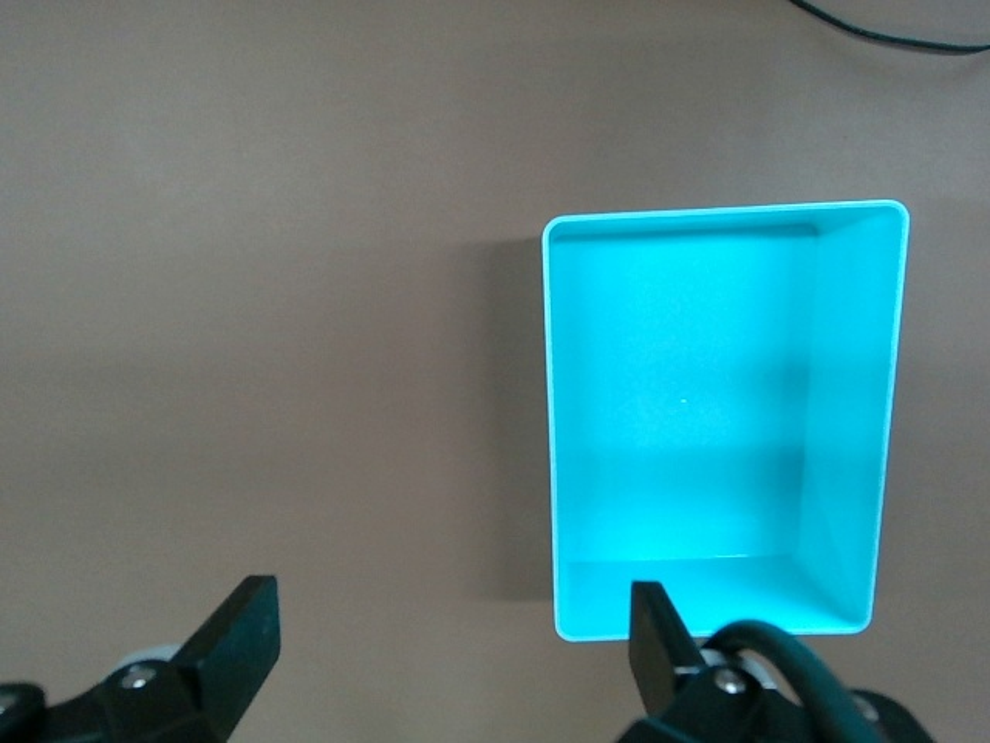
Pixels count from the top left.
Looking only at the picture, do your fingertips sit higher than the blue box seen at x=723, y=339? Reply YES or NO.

NO.

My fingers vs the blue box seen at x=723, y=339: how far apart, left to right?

Right by 205 mm.

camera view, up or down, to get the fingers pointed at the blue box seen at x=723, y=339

Up.

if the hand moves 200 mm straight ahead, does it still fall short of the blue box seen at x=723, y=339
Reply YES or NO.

YES.

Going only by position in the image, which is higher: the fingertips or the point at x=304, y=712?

The fingertips.

